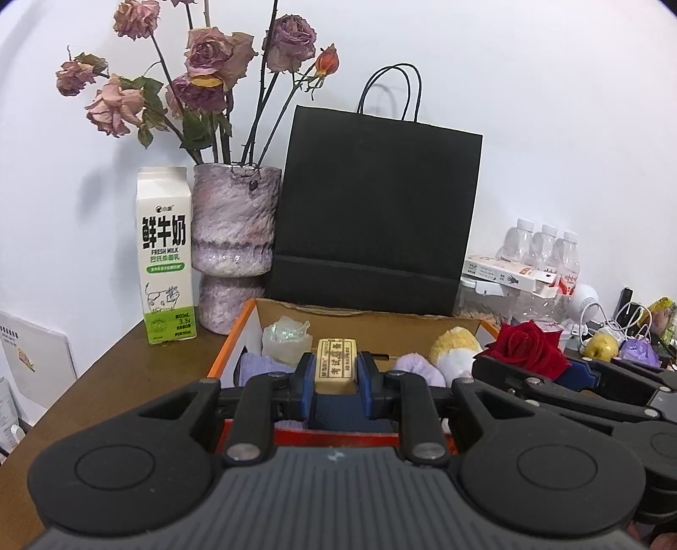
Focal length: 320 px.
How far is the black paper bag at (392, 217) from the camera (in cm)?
41.7
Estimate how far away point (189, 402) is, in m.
0.08
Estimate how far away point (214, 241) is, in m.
0.38
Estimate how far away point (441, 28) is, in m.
0.40
